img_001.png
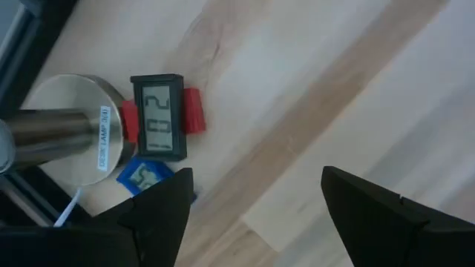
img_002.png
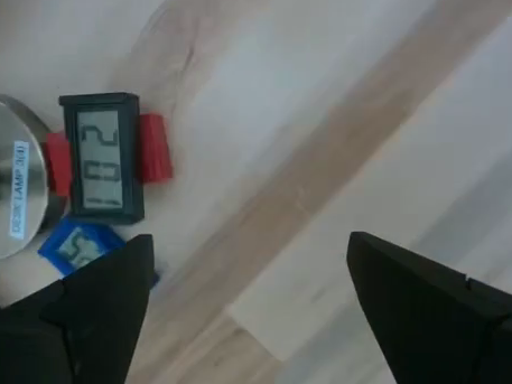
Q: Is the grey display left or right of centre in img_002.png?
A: left
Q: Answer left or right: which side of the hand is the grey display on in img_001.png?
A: left
